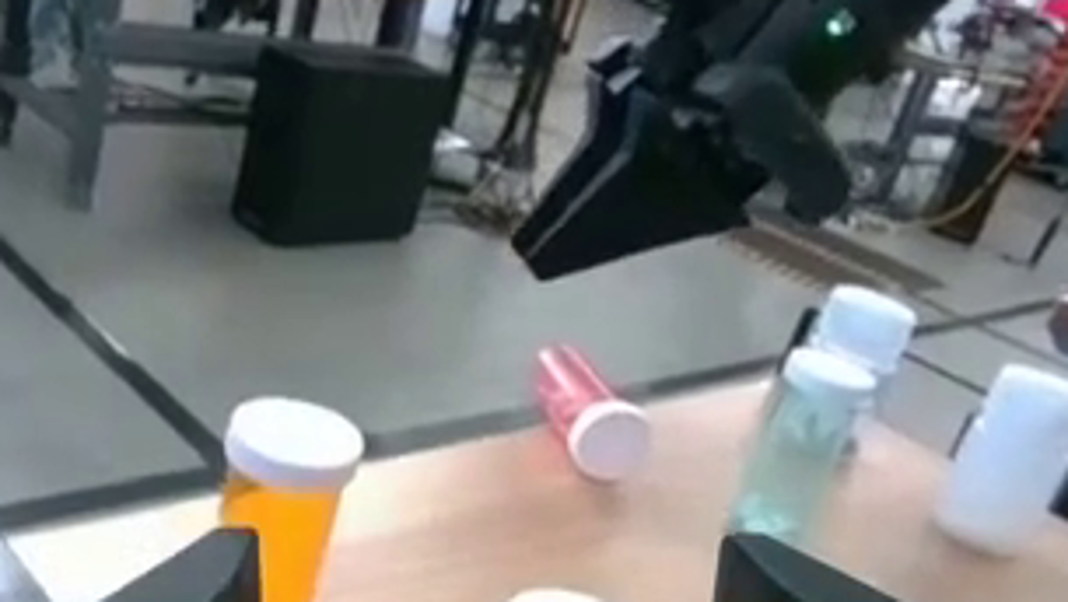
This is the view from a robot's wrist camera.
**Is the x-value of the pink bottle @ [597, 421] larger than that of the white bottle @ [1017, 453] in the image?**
No

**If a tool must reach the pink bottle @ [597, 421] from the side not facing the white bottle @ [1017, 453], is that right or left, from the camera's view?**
Left

